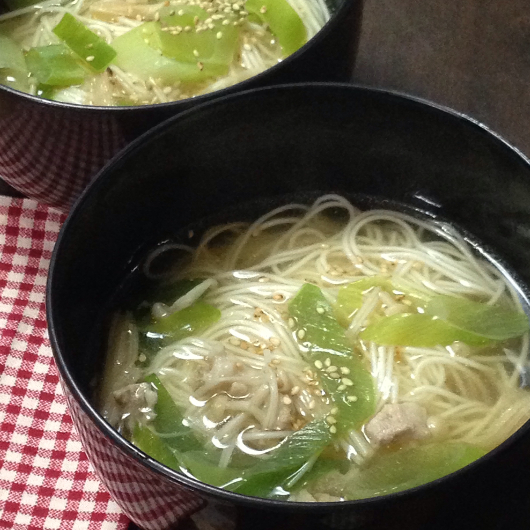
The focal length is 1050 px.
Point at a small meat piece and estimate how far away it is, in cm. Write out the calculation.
Location: (398, 423)
Opposite edges: (366, 429), (426, 417)
Size in pixels = sqrt((426 - 366)**2 + (429 - 417)**2) = 61 px
Real size ~ 1.5 cm
Distance = focal length * real size / size in pixels = 1050 * 1.5 / 61 = 25.8 cm
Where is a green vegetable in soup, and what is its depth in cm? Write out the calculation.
Location: (333, 358)
Opposite edges: (301, 287), (362, 423)
Size in pixels = sqrt((362 - 301)**2 + (423 - 287)**2) = 149 px
Real size ~ 3.9 cm
Distance = focal length * real size / size in pixels = 1050 * 3.9 / 149 = 27.5 cm
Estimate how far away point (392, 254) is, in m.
0.309
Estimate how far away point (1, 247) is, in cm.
33.8
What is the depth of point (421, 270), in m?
0.304
